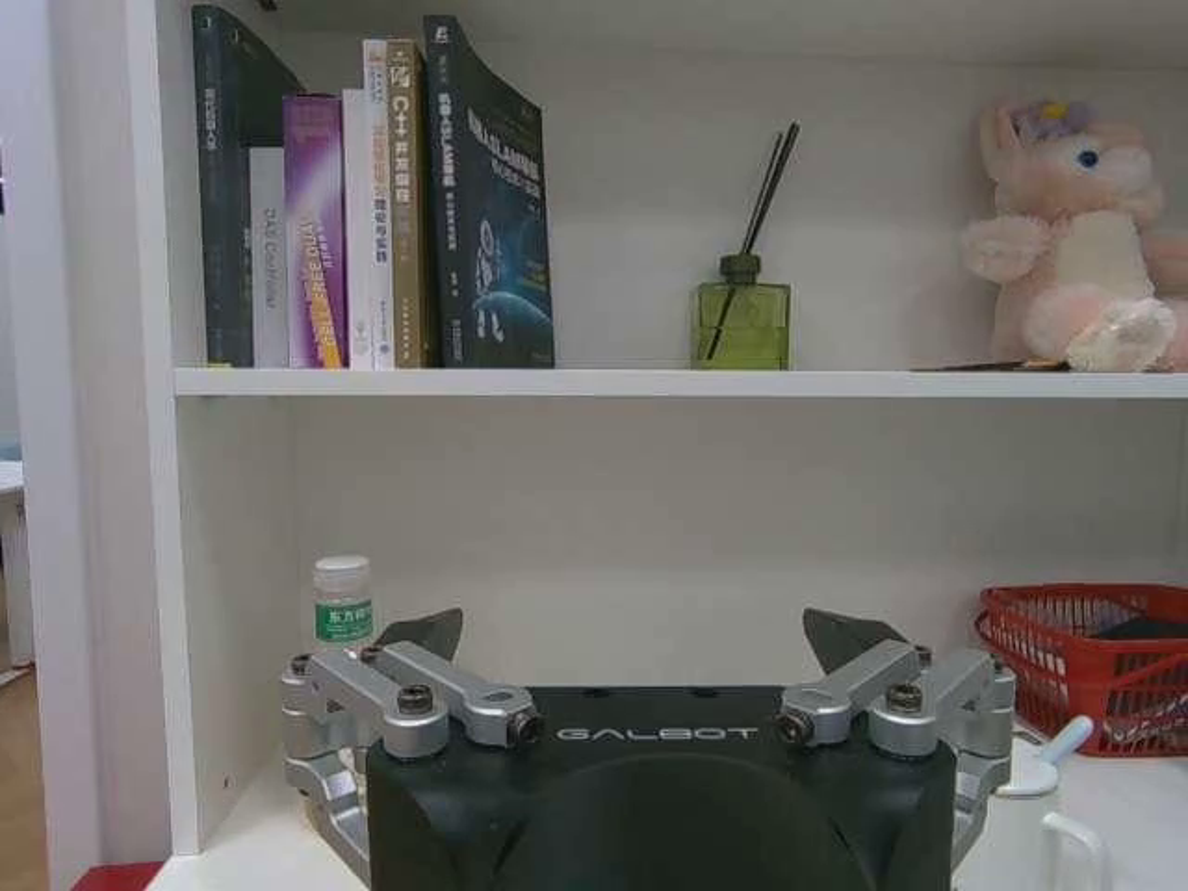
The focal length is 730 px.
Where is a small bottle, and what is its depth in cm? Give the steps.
Pixel: (739, 314)
Edge pixels: (695, 311), (789, 311)
Size in the image = 789 - 695 = 94 px
True size ≈ 9.3 cm
Depth = focal length · true size / size in the image = 730 · 9.3 / 94 = 72.2 cm
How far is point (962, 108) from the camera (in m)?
0.751
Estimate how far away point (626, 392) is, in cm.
48.7
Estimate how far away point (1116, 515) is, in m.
0.812
